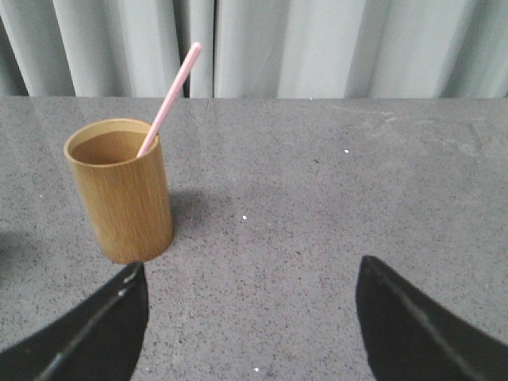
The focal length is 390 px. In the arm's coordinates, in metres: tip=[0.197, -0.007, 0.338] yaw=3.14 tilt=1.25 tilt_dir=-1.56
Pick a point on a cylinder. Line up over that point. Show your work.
Cylinder: pixel (121, 191)
Going straight down, the gripper lands: below the image
Gap right in the image ≈ -0.123 m
Gap up in the image ≈ 0.192 m
Image right, in the arm's axes = (cos(yaw), sin(yaw)) = (cos(3.14), sin(3.14)) = (-1.000, 0.002)
Image up, in the arm's axes = (-sin(yaw), cos(yaw)) = (-0.002, -1.000)
Move = gap right · image right + gap up · image up = -0.123 · (-1.000, 0.002) + 0.192 · (-0.002, -1.000) = (0.123, -0.192) m
Target = tip + move = (0.197, -0.007) + (0.123, -0.192) = (0.320, -0.199) m
Distance to move = √(0.123² + (-0.192)²) = 0.228 m
Lined up before the move (within 0.02 m)? 0.228 ≥ 0.02, so no
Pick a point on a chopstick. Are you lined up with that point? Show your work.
Chopstick: pixel (171, 95)
Going straight down, the gripper lands: below the image
Gap right in the image ≈ -0.076 m
Gap up in the image ≈ 0.242 m
Image right, in the arm's axes = (cos(yaw), sin(yaw)) = (cos(3.14), sin(3.14)) = (-1.000, 0.002)
Image up, in the arm's axes = (-sin(yaw), cos(yaw)) = (-0.002, -1.000)
Move = gap right · image right + gap up · image up = -0.076 · (-1.000, 0.002) + 0.242 · (-0.002, -1.000) = (0.076, -0.242) m
Target = tip + move = (0.197, -0.007) + (0.076, -0.242) = (0.273, -0.249) m
Distance to move = √(0.076² + (-0.242)²) = 0.254 m
Lined up (within 0.02 m)? 0.254 ≥ 0.02, so no
